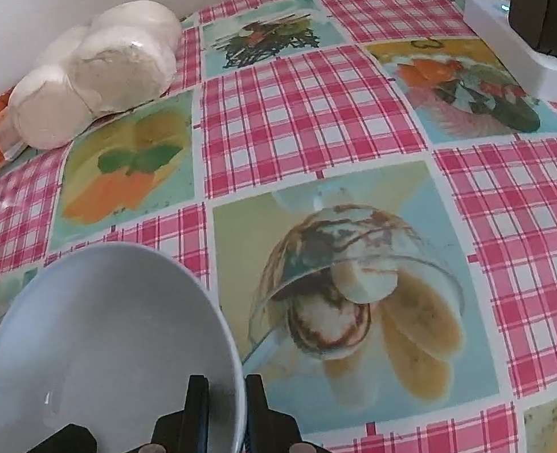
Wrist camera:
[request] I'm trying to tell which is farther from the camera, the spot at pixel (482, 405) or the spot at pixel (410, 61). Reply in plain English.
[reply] Between the spot at pixel (482, 405) and the spot at pixel (410, 61), the more distant from the lens is the spot at pixel (410, 61).
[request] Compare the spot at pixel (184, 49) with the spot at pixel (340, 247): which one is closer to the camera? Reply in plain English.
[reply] Of the spot at pixel (184, 49) and the spot at pixel (340, 247), the one in front from the camera's view is the spot at pixel (340, 247).
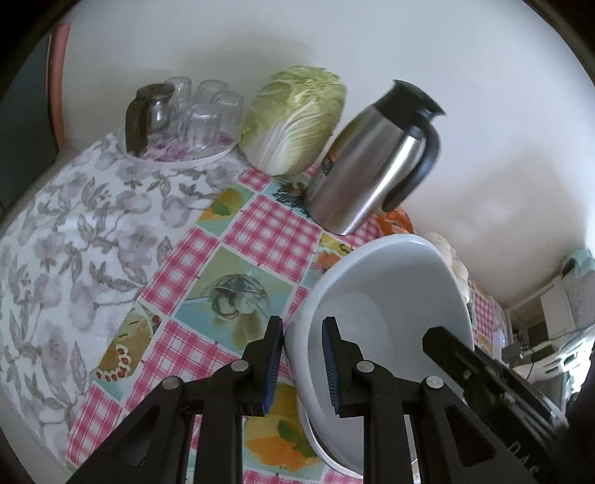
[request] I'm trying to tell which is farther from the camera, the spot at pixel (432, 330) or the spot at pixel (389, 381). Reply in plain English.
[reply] Between the spot at pixel (432, 330) and the spot at pixel (389, 381), the more distant from the lens is the spot at pixel (432, 330).
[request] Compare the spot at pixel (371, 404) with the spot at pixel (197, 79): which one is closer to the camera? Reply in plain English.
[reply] Of the spot at pixel (371, 404) and the spot at pixel (197, 79), the one in front from the camera's view is the spot at pixel (371, 404).
